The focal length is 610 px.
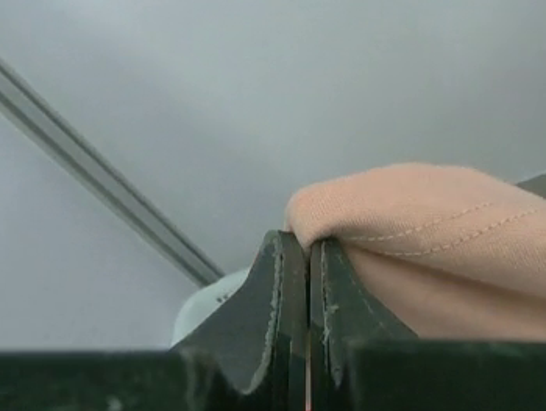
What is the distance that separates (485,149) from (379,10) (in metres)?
0.237

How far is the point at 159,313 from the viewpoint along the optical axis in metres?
0.759

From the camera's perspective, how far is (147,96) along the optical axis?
25.43 inches

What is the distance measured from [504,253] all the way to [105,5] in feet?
1.681

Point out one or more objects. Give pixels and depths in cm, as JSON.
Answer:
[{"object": "hem", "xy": [443, 216], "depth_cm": 14.2}]

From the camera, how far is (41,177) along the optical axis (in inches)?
25.72

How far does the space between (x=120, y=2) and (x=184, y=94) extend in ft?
0.386

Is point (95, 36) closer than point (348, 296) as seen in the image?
No

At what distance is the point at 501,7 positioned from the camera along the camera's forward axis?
0.568m

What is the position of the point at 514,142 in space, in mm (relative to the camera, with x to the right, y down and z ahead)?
(285, -73, 702)

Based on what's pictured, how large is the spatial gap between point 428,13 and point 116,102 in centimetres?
33.3

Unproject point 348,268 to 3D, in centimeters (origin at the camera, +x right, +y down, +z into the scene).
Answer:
(1.5, 1.2, 11.9)

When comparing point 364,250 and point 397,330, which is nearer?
point 397,330

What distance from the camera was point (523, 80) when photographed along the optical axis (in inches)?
24.98

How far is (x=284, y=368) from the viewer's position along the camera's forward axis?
0.257 feet

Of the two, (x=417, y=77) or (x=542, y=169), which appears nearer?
(x=417, y=77)

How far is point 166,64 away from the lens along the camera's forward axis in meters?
0.617

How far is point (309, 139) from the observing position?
0.696m
